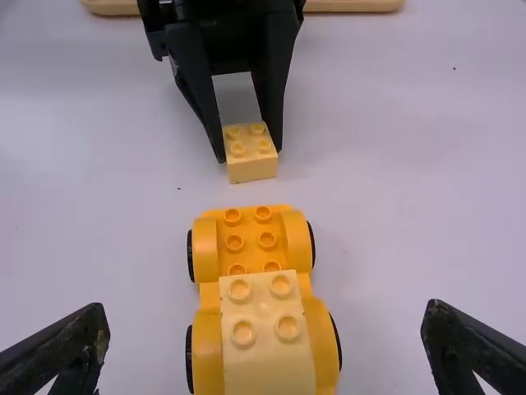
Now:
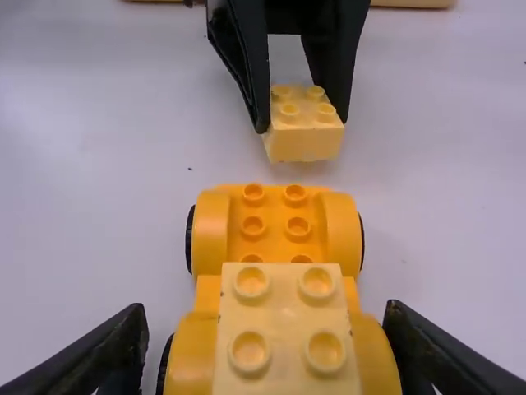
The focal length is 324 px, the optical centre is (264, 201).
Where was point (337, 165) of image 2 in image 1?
[295, 177]
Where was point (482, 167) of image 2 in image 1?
[406, 169]
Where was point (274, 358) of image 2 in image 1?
[257, 335]
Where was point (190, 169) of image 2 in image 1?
[176, 190]
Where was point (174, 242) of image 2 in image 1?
[174, 254]
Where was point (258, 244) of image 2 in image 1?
[240, 256]
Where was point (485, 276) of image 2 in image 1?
[402, 258]
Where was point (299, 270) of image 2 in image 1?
[269, 277]
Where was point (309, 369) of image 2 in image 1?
[279, 339]
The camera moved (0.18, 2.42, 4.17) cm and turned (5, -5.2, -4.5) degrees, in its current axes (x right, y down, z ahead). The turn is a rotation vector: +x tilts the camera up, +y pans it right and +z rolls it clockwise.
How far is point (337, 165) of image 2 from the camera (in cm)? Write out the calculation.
In image 1: (295, 177)
Lens distortion: small
Corrected for the turn = (295, 177) rotated by (-5, 5.2, 4.5) degrees = (326, 209)
Shift in y = 209 − 165 = 44 px
Pixels from centre = 209 − 201 = 8 px
Depth = (focal length × move down − pixels from centre × move ahead) / shift = (324 × 2.42 − 8 × 4.17) / 44 = (784.08 − 33.36) / 44 = 750.72 / 44 = 17.1 cm
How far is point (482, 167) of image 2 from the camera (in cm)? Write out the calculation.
In image 1: (406, 169)
Lens distortion: small
Corrected for the turn = (406, 169) rotated by (-5, 5.2, 4.5) degrees = (443, 209)
Shift in y = 209 − 167 = 42 px
Pixels from centre = 209 − 201 = 8 px
Depth = (focal length × move down − pixels from centre × move ahead) / shift = (324 × 2.42 − 8 × 4.17) / 42 = (784.08 − 33.36) / 42 = 750.72 / 42 = 17.9 cm
